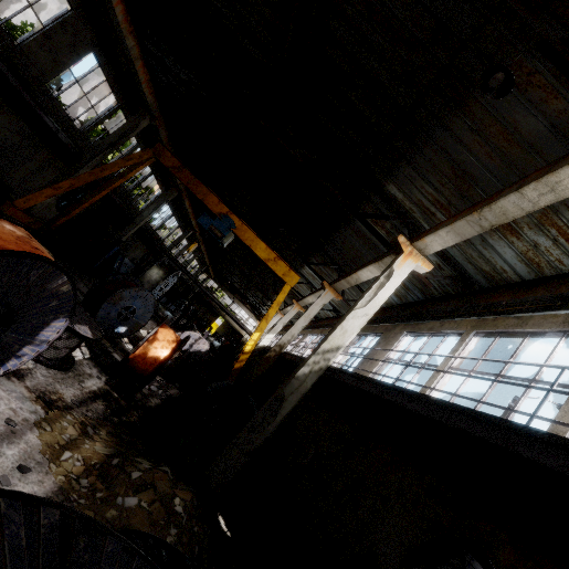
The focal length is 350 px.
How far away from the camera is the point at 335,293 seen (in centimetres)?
1711

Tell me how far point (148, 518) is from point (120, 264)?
18634mm

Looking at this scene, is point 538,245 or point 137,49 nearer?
point 538,245

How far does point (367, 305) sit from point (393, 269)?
48.1 inches

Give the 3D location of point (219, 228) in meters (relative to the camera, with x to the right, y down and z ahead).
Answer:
(-2.98, -2.64, 16.44)

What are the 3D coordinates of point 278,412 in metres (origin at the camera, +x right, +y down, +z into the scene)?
(-0.11, 2.95, 8.23)

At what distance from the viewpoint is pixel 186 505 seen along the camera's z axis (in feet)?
18.2

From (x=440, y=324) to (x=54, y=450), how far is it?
1094cm

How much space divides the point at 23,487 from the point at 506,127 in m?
9.76

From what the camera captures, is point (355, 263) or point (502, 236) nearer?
point (502, 236)

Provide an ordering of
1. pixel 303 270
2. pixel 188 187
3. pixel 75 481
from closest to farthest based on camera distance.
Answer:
pixel 75 481 → pixel 188 187 → pixel 303 270

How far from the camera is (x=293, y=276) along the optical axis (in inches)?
666

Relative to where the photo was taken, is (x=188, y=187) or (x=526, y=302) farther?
(x=188, y=187)

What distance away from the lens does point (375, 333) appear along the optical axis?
1697 cm

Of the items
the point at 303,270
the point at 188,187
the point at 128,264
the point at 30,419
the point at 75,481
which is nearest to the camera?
the point at 75,481

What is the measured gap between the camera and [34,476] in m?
4.54

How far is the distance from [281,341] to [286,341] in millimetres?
260

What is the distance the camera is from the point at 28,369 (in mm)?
6494

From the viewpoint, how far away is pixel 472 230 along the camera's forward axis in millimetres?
7224

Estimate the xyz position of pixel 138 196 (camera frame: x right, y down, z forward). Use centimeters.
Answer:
(-1775, -1089, 4357)

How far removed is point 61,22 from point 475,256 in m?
17.5

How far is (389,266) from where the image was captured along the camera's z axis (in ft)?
30.5

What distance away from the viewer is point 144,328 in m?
18.8
